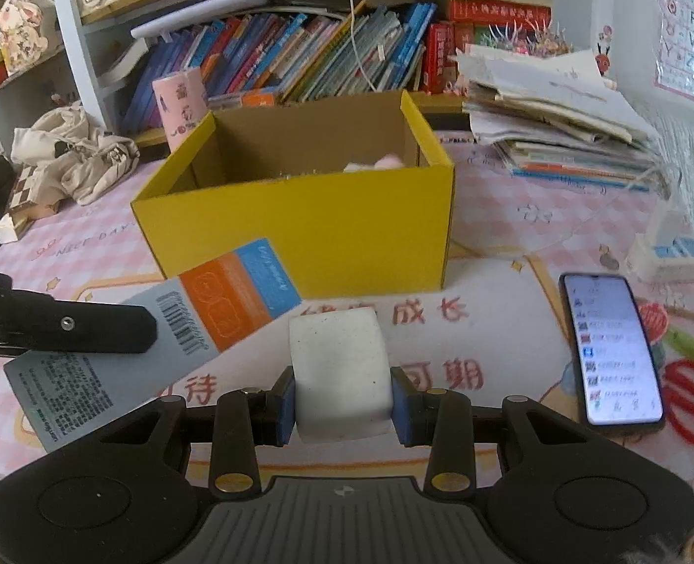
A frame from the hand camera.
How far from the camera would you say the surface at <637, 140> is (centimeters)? 37.0
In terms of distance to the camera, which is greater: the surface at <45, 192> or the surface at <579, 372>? surface at <45, 192>
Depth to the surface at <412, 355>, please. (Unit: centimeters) 27.3
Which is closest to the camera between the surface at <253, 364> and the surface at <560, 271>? surface at <253, 364>
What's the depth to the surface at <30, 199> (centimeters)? 46.0
